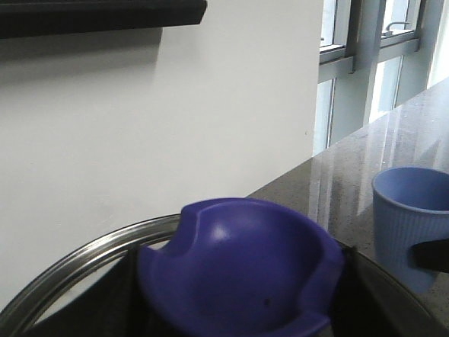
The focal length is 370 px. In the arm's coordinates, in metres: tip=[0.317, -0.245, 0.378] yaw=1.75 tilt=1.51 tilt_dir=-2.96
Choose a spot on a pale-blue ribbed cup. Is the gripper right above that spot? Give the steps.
Pale-blue ribbed cup: pixel (415, 217)
Where the gripper would land: (242, 274)
Gap right in the image ≈ 0.143 m
Gap up in the image ≈ 0.180 m
Image right, in the arm's axes = (cos(yaw), sin(yaw)) = (cos(1.75), sin(1.75)) = (-0.178, 0.984)
Image up, in the arm's axes = (-sin(yaw), cos(yaw)) = (-0.984, -0.178)
Move = gap right × image right + gap up × image up = 0.143 × (-0.178, 0.984) + 0.180 × (-0.984, -0.178) = (-0.203, 0.109) m
Goal = tip + move = (0.317, -0.245) + (-0.203, 0.109) = (0.114, -0.136) m
Length of the move = √((-0.203)² + 0.109²) = 0.230 m
Lined up (within 0.02 m)? 0.230 ≥ 0.02, so no
